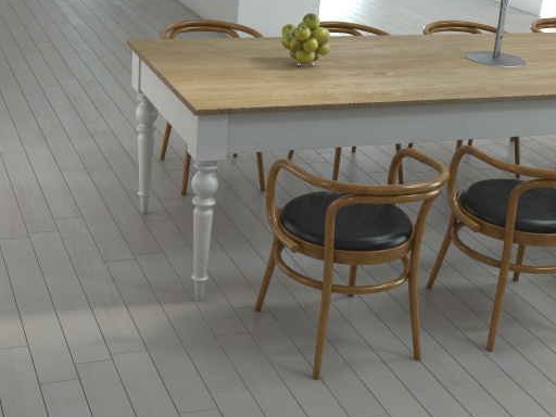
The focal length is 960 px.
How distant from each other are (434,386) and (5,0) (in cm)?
651

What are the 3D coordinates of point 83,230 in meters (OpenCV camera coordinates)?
(-0.86, 0.10, 4.22)

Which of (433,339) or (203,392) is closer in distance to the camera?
(203,392)

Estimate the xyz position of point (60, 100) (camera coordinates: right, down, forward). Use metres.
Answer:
(-1.35, -0.67, 5.94)

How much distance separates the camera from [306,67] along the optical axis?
3960 mm

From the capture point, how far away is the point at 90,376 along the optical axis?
318cm

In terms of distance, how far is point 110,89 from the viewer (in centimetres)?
624

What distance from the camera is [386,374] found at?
3343 millimetres

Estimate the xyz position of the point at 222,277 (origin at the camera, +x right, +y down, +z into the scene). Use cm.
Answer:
(-23, 28, 392)

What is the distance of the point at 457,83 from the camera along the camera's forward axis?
391 cm

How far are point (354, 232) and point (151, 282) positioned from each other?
3.26ft

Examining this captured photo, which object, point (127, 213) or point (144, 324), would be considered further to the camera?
point (127, 213)

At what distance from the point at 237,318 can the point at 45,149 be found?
2.00 m

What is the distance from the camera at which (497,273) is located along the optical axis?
4159 mm

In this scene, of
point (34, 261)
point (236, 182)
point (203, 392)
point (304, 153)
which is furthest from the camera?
point (304, 153)

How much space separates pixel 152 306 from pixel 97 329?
263 mm

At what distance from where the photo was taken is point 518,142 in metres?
5.23

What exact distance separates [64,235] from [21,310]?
67cm

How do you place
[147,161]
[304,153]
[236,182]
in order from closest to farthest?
[147,161], [236,182], [304,153]

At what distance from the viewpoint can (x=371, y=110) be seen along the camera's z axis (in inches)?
143

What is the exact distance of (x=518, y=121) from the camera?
3.91 metres

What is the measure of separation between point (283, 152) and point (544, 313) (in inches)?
77.6
